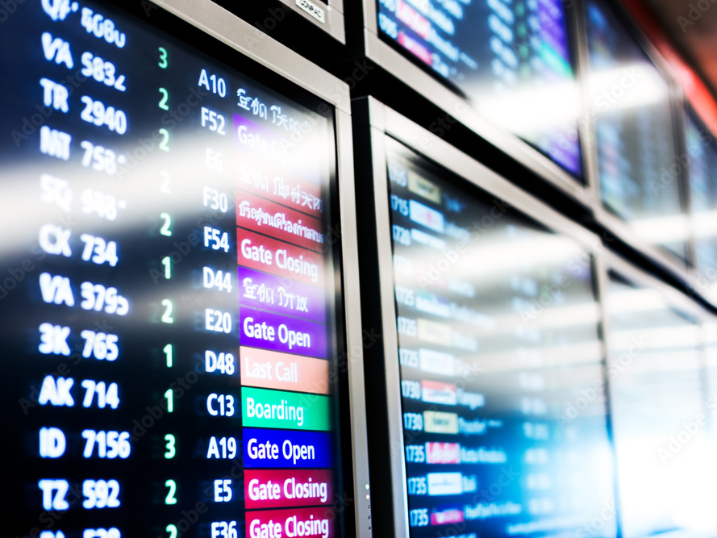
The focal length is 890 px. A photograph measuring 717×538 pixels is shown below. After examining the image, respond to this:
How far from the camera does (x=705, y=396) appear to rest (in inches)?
119

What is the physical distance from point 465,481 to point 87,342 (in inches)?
30.6

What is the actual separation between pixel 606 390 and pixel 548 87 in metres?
0.73

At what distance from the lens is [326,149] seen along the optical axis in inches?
49.2

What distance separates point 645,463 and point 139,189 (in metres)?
1.81

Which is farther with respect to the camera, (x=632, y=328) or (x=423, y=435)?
(x=632, y=328)

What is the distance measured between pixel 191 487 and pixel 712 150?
3.47 m

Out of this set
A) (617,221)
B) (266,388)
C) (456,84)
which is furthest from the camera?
(617,221)

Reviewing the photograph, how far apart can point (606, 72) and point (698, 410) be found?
1183 mm

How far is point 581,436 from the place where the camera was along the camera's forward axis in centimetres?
191

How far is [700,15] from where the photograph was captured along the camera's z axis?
10.4 ft

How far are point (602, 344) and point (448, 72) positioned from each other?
2.80 feet

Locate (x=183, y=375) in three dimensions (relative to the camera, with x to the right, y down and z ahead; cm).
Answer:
(-18, 11, 94)

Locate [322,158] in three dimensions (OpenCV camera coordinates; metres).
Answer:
(-0.05, -0.15, 1.25)

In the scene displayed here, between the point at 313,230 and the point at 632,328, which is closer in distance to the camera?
the point at 313,230

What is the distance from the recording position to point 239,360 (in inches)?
40.3

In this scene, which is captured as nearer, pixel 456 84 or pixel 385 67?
pixel 385 67

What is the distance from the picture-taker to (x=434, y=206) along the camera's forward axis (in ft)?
4.92

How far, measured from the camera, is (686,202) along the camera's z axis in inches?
125

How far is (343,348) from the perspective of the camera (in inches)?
46.8

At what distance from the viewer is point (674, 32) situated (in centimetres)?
333

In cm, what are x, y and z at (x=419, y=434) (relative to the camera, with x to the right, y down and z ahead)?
(9, 24, 131)

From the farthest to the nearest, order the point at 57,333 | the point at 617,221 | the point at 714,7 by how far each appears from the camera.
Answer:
1. the point at 714,7
2. the point at 617,221
3. the point at 57,333
